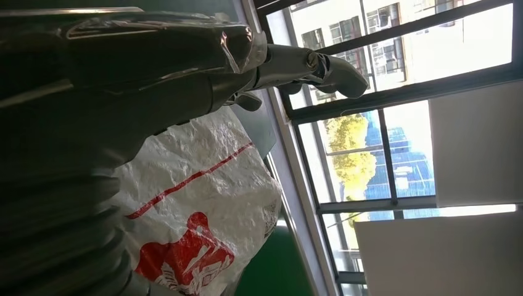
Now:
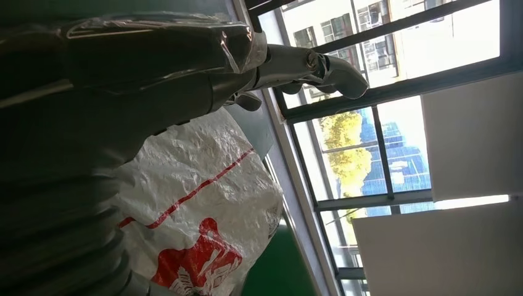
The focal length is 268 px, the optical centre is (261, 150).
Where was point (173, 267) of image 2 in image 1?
[156, 262]
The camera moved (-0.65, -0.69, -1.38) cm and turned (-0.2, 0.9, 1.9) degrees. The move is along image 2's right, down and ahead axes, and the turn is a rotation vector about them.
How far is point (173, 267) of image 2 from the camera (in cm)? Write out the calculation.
Same point in image 1: (156, 262)
Lens distortion: small
With the camera's turn undone = (156, 262) rotated by (0.2, -0.9, -1.9) degrees = (155, 265)
Parallax in x = 155 - 173 = -18 px
Pixels from centre = 155 - 261 = -106 px
Depth = (focal length * move right - pixels from centre * move ahead) / parallax = (268 * (-0.65) - (-106) * (-1.38)) / (-18) = (-174.2 - 146.28) / (-18) = -320.48 / (-18) = 17.8 cm
